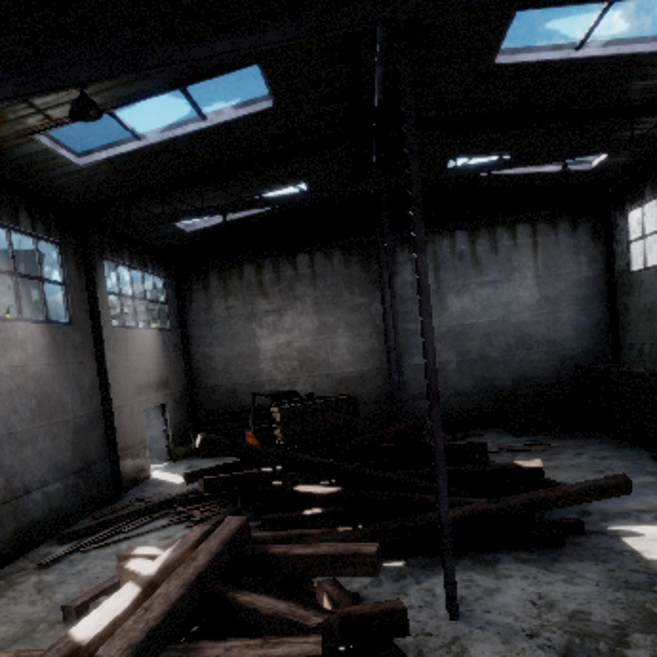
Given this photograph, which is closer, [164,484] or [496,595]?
[496,595]

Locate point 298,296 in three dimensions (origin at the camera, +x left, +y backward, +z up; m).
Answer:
(1.28, -23.95, 1.13)

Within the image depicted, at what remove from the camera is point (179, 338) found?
23.8 m

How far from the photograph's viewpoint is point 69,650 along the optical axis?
341 cm

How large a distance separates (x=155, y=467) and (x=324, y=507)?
1138 centimetres

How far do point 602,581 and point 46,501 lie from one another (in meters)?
10.7

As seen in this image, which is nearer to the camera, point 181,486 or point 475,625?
point 475,625

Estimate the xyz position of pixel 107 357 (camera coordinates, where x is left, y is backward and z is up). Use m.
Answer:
(6.32, -16.77, -0.85)

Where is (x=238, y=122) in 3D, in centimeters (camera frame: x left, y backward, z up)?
(197, -1340, 427)

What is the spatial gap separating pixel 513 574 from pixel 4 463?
9.41 m

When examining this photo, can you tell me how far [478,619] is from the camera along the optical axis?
24.1 ft

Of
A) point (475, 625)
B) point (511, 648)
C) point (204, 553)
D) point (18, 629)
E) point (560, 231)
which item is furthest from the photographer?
point (560, 231)

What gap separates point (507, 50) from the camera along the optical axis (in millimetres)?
12707

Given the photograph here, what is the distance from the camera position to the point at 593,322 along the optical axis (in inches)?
917

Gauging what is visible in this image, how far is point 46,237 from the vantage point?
1433 cm

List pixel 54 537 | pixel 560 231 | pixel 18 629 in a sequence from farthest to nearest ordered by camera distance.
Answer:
pixel 560 231 → pixel 54 537 → pixel 18 629

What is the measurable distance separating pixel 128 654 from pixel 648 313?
20779 mm

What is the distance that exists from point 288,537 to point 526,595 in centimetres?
382

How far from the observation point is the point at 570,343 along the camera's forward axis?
23308 mm

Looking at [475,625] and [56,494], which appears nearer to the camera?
[475,625]

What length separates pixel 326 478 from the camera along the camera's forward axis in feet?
34.7

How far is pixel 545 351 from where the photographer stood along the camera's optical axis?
23.4 meters

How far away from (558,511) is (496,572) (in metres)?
3.35
